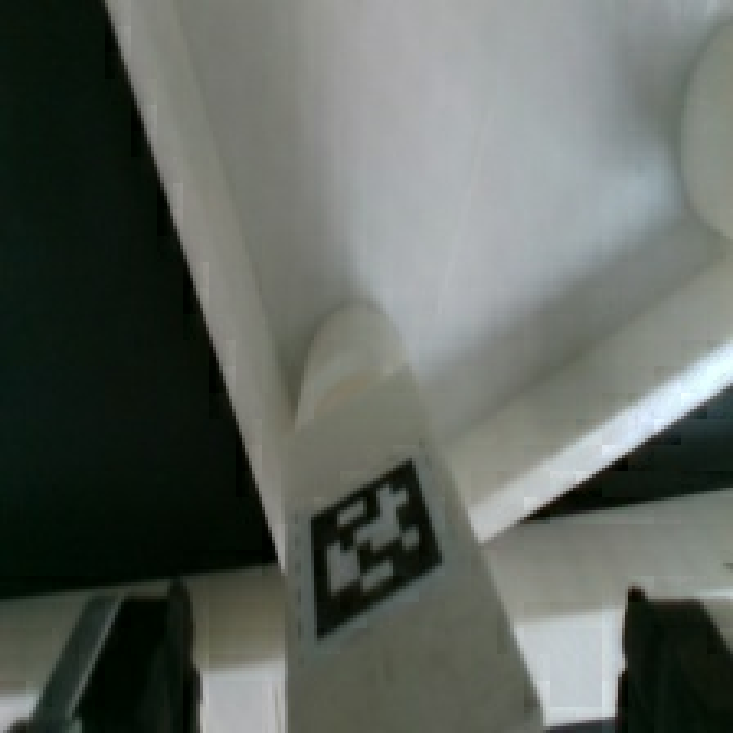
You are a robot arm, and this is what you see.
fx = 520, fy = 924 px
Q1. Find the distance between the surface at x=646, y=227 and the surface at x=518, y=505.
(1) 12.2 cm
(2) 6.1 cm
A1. (2) 6.1 cm

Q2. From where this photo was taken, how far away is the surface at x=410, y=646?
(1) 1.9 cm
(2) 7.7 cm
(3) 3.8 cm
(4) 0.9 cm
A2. (2) 7.7 cm

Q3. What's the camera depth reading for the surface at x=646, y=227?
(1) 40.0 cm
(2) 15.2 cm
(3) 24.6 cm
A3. (2) 15.2 cm

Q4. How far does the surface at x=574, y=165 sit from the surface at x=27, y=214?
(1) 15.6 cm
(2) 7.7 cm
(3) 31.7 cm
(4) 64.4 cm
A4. (1) 15.6 cm

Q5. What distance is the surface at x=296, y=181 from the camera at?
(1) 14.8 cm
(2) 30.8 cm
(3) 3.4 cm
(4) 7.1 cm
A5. (1) 14.8 cm

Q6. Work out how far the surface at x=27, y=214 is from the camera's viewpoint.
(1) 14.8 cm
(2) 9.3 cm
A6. (1) 14.8 cm

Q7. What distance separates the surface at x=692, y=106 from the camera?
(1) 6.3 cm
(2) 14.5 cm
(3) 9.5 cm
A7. (2) 14.5 cm

